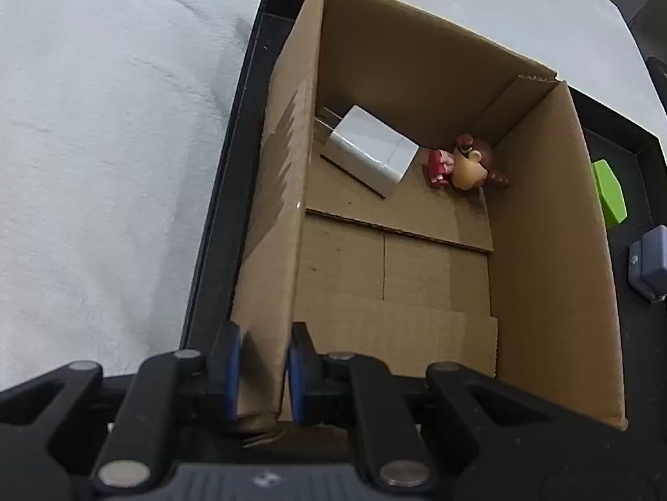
### Is the white plug-in charger block at (362,144) narrow enough to go between the gripper's fingers at their full opening of 30 millimeters? (Y/N)
N

### Hey, the place where the brown cardboard box at (412,278) is: how would the white plug-in charger block at (362,144) have to move to get there, in the camera's left/right, up/down and forward/back?
28 millimeters right / 74 millimeters down / 3 millimeters back

